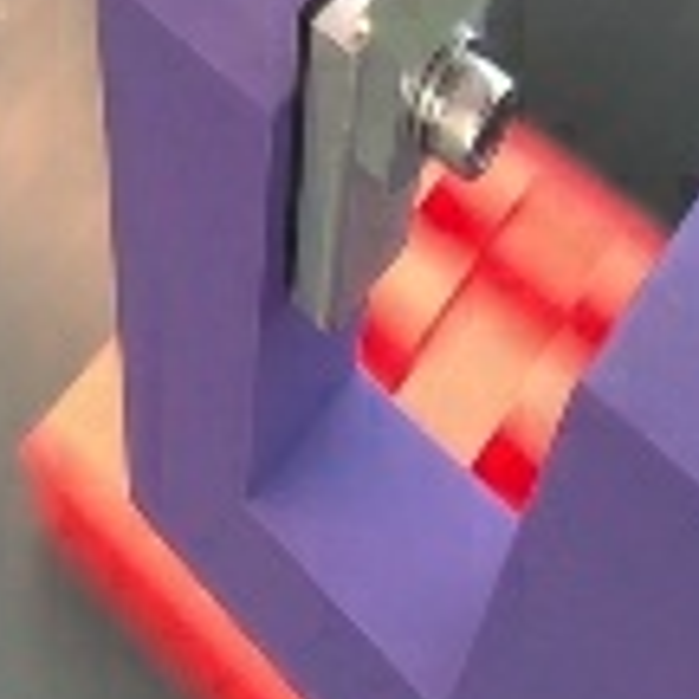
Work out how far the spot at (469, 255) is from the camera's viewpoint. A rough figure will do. About 0.45m.
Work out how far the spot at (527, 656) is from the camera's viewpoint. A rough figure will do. About 0.13m.
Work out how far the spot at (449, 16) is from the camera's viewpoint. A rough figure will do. About 0.11m.
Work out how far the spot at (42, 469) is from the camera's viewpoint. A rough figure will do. About 0.38m.
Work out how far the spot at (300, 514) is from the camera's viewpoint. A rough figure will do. About 0.17m.
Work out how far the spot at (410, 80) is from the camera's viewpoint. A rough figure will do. About 0.11m.
